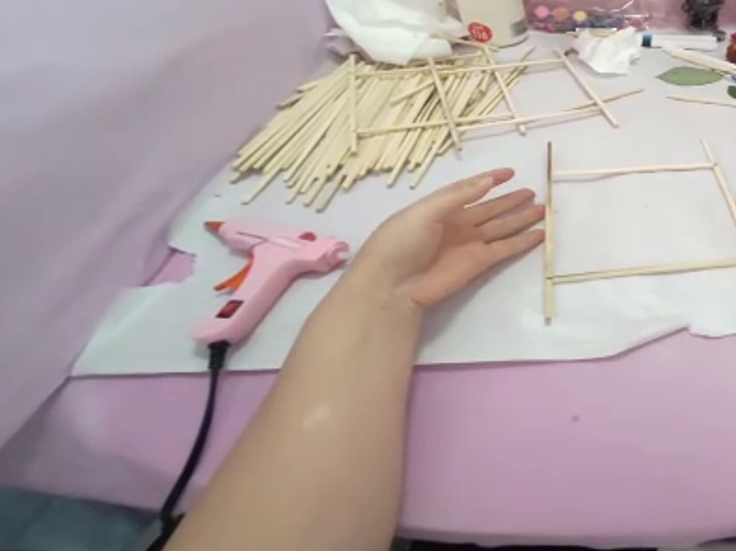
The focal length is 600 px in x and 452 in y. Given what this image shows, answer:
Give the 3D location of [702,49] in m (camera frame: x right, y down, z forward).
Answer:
(0.371, -0.352, 0.609)

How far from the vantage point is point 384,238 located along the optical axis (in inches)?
15.86

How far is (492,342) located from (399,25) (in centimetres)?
51.7

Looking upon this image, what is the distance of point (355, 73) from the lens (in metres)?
0.703

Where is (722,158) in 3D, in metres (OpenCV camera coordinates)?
(0.292, -0.121, 0.464)

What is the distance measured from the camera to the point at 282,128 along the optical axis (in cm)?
66.2

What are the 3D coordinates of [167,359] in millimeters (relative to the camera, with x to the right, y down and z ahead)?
(-114, 63, 522)

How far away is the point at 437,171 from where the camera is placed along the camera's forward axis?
0.566 meters

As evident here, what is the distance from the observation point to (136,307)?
0.544 metres

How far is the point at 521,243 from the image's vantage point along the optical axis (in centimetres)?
45.4

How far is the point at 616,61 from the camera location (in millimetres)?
604

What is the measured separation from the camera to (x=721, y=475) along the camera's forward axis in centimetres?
34.1

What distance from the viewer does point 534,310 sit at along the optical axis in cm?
42.8
